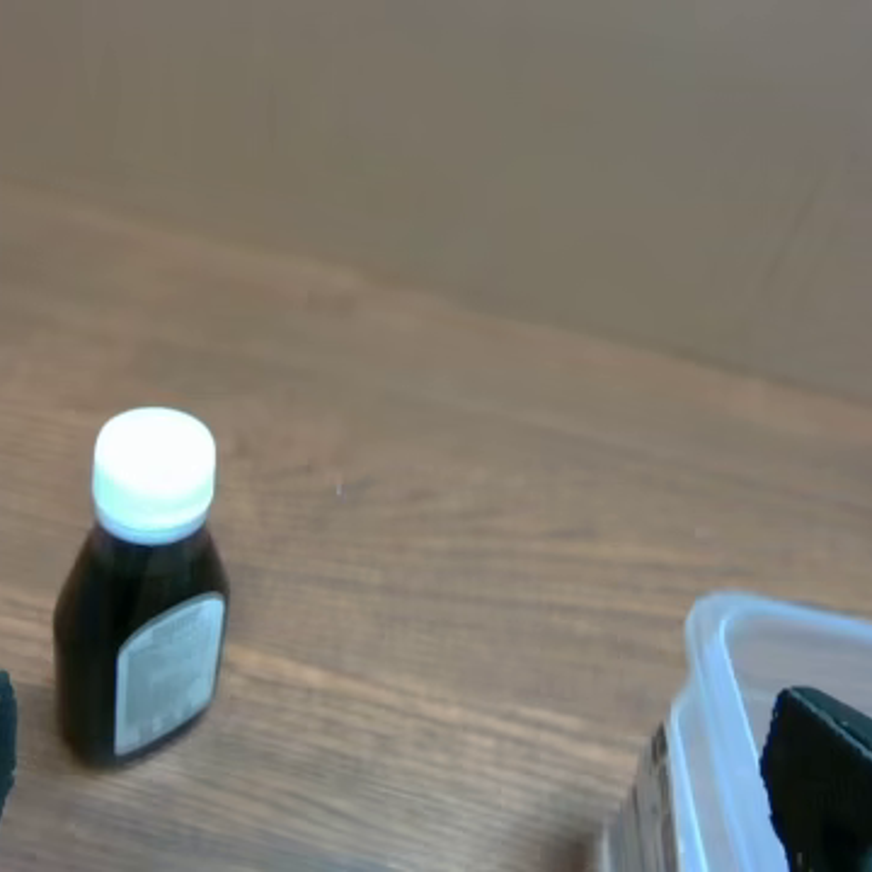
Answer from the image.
Query: Please estimate how far the white cap located at (156, 451) lies ahead of the gripper tips along its pointing axis. Tell me briefly.
Result: Close to 10.3 centimeters.
Query: Left or right of the gripper: the white cap located at (156, 451)? Tell me briefly.
Result: Should be left.
Query: Would the hand remain short of the dark bottle located at (146, 592) following a 3.8 centimeters forward move along its axis?
Result: Yep
Query: How far left/right must the TCP travel to sit in line with the dark bottle located at (146, 592)? Tell me briefly.
Result: 6.2 centimeters left, more or less.
